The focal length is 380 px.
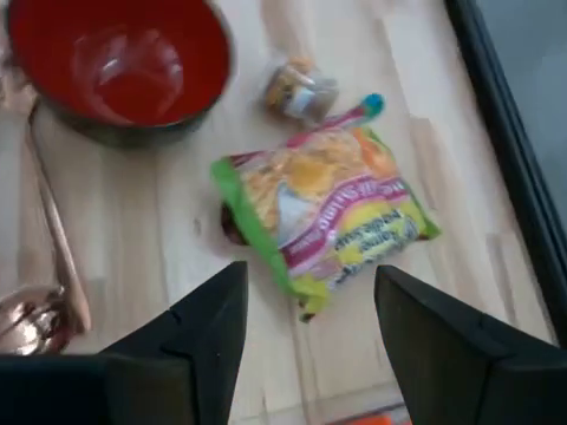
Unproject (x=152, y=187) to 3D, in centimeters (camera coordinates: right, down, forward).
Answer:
(-8.6, -1.7, 25.2)

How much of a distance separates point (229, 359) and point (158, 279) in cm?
16.8

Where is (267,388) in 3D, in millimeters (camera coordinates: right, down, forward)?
(-10, 111, 239)

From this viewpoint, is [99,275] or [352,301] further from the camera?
[352,301]

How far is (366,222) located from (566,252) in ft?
0.769

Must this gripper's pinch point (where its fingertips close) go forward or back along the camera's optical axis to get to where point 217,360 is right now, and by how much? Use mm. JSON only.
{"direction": "back", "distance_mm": 38}

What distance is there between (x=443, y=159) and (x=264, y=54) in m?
0.188

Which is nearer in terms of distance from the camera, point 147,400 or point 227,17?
point 147,400

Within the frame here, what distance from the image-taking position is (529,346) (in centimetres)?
6.2

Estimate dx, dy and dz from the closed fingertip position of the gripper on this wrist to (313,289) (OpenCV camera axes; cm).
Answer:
(0.9, 2.7, 11.8)

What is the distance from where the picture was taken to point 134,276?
0.231m

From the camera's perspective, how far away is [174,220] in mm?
250

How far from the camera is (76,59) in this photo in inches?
8.75

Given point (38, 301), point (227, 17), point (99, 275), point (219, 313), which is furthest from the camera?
point (227, 17)

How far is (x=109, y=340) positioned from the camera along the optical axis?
216mm

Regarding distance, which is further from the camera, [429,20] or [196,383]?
[429,20]

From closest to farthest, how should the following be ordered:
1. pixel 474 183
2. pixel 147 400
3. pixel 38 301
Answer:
pixel 147 400, pixel 38 301, pixel 474 183

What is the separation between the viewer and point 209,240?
255mm

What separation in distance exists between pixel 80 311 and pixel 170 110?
0.419 ft

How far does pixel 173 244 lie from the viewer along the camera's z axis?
0.806 ft

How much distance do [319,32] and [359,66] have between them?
0.048m

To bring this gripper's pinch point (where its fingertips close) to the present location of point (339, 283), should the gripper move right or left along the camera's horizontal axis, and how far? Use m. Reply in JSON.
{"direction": "right", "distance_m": 0.025}

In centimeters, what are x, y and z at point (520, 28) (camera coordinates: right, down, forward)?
(133.8, -103.8, 217.7)

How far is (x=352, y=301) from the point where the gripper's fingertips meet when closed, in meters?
0.181

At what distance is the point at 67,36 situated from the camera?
21.9 centimetres

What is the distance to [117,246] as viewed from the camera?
233 millimetres

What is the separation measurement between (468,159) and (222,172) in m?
0.254
